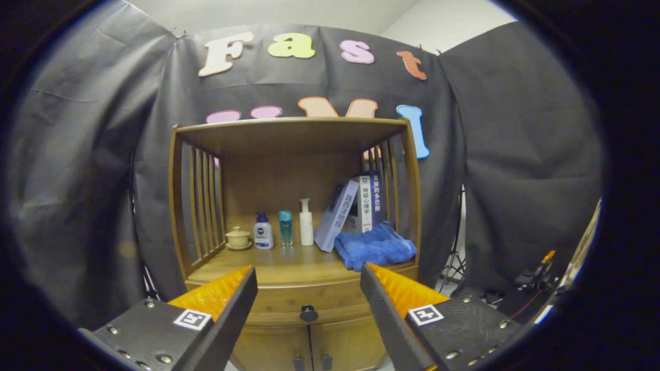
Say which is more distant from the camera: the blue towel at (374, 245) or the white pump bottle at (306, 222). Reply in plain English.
The white pump bottle is the more distant one.
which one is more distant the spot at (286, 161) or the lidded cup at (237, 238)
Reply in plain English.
The spot at (286, 161) is further.
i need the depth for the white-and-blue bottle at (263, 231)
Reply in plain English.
Looks like 622 millimeters.
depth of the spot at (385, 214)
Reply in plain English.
Somewhere near 621 millimeters.
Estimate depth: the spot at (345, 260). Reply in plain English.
About 452 millimeters from the camera.
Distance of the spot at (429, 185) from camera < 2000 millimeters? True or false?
True.
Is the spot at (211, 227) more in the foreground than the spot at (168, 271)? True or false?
True.
